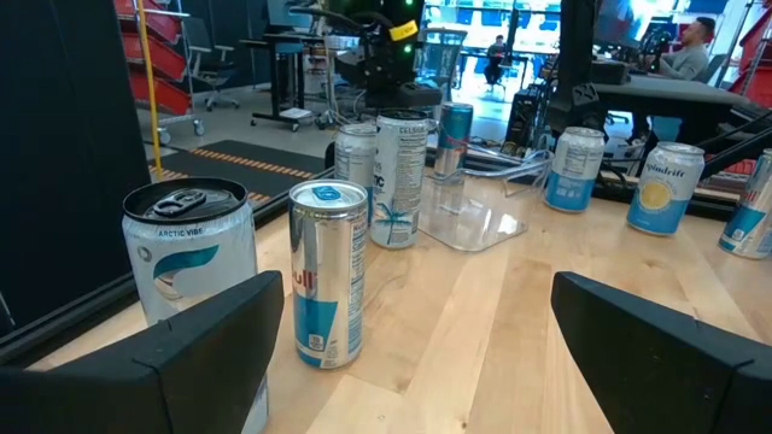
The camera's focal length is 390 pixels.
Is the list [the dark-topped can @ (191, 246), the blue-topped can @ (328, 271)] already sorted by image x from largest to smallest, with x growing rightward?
no

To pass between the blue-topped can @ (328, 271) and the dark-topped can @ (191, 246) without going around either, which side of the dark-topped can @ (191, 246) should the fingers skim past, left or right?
right

